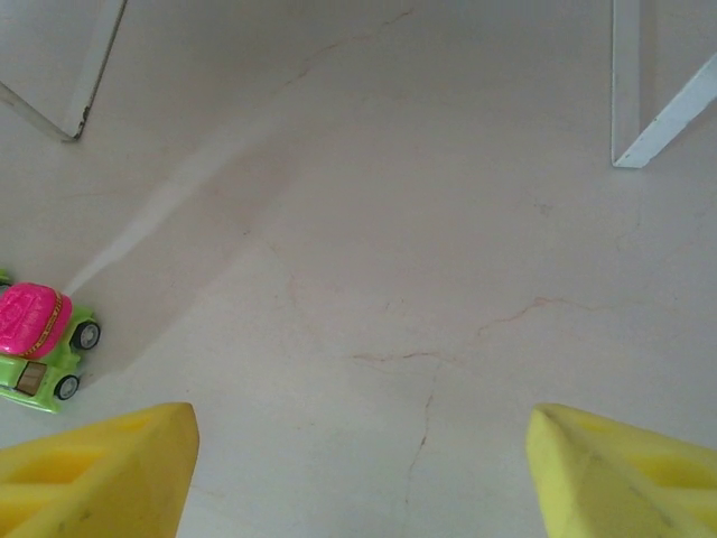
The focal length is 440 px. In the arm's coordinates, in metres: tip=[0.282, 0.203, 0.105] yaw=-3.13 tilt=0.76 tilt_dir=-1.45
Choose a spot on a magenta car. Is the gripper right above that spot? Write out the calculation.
Magenta car: pixel (39, 342)
Going straight down, the gripper lands at: (384, 413)
Error right in the image ~ -0.138 m
Error up in the image ~ 0.027 m
Image right, in the arm's axes = (cos(yaw), sin(yaw)) = (cos(-3.13), sin(-3.13)) = (-1.000, -0.012)
Image up, in the arm's axes = (-sin(yaw), cos(yaw)) = (0.012, -1.000)
Move = error right * image right + error up * image up = -0.138 * (-1.000, -0.012) + 0.027 * (0.012, -1.000) = (0.138, -0.025) m
New position = tip + move = (0.282, 0.203) + (0.138, -0.025) = (0.420, 0.178) m
Length of the move = sqrt(0.138**2 + (-0.025)**2) = 0.140 m
Lined up (within 0.02 m)? 0.140 >= 0.02, so no
